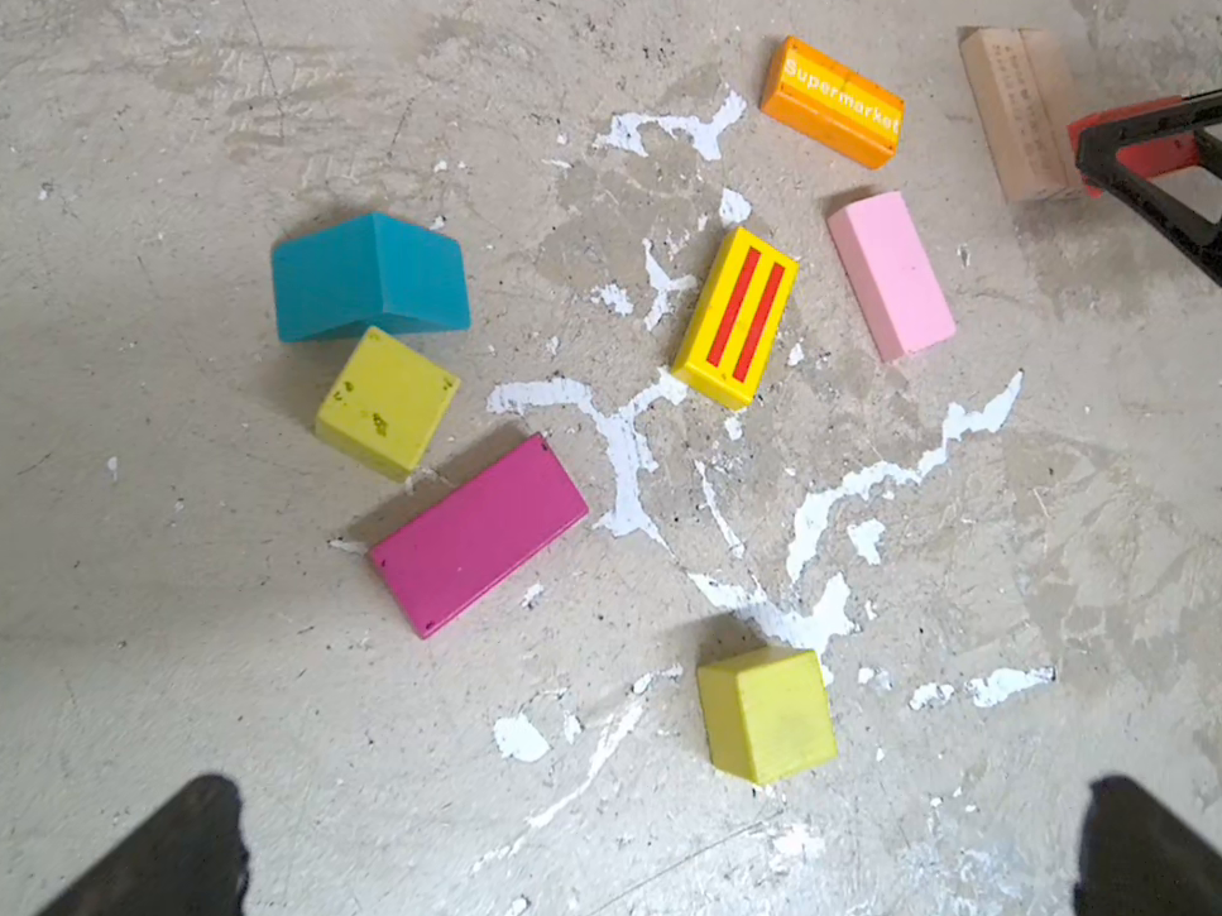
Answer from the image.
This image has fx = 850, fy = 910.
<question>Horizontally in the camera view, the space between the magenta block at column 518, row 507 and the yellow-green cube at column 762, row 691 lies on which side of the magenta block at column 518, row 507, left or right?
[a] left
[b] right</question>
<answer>[b] right</answer>
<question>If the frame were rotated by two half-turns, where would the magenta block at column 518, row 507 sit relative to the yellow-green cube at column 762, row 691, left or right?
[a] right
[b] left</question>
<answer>[b] left</answer>
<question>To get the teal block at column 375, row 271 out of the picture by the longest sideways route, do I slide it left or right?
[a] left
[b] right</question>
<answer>[b] right</answer>
